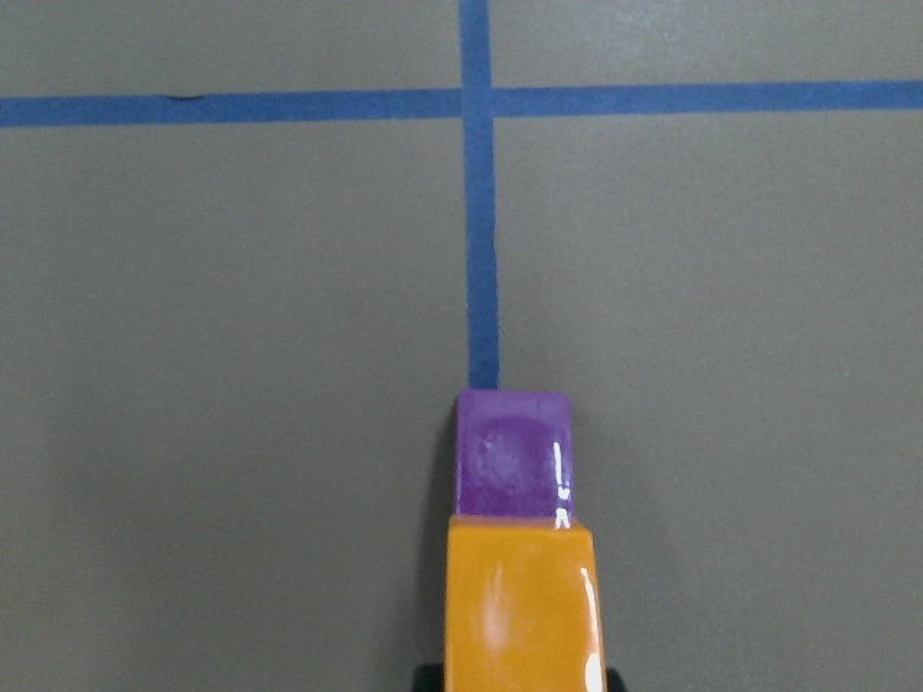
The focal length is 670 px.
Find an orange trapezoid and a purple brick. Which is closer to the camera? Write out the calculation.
Orange trapezoid: pixel (519, 604), depth ≈ 14.5 cm
Purple brick: pixel (512, 454), depth ≈ 17.9 cm
Comparison: 14.5 < 17.9
Closer: orange trapezoid
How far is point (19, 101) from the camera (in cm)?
21.7
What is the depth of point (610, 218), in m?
0.216
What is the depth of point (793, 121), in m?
0.220
